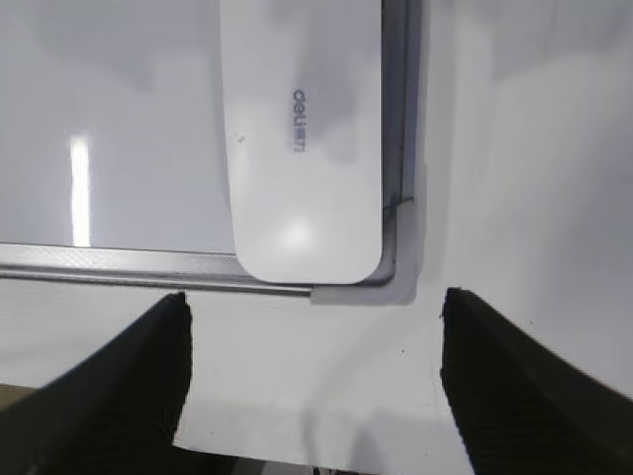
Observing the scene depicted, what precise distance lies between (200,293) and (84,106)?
108mm

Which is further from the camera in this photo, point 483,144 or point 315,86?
point 483,144

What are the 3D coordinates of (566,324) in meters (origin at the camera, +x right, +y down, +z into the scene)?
(0.116, 0.049, 0.229)

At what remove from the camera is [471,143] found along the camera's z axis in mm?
221

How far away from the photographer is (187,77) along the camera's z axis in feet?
0.749

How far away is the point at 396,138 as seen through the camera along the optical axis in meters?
0.216

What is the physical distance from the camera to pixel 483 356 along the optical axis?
9.5 cm

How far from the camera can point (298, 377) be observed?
0.253m

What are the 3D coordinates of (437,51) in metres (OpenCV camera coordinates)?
(0.053, -0.074, 0.217)

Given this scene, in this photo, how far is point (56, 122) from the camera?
24.1 centimetres

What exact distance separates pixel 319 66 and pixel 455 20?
70 mm

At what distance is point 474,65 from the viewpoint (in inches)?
8.48

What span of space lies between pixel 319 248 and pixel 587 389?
131 mm

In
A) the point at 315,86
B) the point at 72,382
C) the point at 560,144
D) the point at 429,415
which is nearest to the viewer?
the point at 72,382

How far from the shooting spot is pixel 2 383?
280mm

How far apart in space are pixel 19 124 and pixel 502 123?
0.233m

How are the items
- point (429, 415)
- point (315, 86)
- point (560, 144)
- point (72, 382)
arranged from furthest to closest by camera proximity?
point (429, 415) → point (560, 144) → point (315, 86) → point (72, 382)

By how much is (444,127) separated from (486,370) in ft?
0.487

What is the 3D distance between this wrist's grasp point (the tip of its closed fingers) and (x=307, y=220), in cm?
8.1

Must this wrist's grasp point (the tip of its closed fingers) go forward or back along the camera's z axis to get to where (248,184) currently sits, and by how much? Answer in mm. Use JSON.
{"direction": "forward", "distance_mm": 78}

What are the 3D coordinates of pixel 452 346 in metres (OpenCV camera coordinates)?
(0.030, 0.029, 0.111)

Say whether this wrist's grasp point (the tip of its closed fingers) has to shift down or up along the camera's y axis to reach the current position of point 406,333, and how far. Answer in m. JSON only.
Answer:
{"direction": "down", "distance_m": 0.031}

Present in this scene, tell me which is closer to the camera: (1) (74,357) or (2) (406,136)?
(2) (406,136)

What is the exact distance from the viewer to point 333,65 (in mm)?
189

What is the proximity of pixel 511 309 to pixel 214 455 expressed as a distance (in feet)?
0.579

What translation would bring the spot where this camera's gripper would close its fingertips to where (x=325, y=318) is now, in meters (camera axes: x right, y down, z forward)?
(0.005, 0.024, 0.124)
